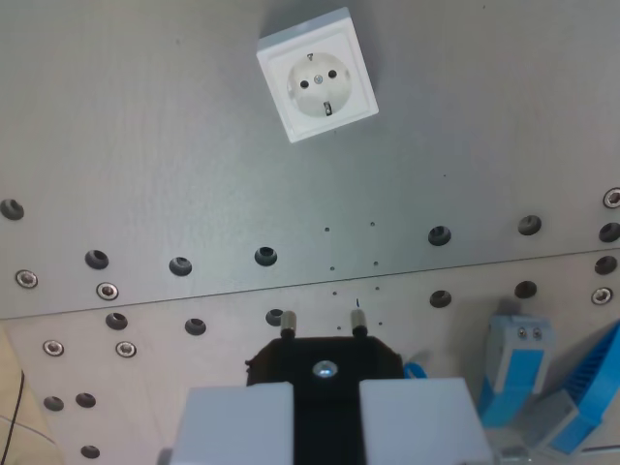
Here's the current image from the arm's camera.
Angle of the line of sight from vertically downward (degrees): 27
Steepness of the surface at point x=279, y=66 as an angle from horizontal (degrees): 2
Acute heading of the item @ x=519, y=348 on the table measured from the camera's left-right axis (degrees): 85
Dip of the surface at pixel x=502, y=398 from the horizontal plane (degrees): 18
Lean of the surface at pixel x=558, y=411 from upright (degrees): 4
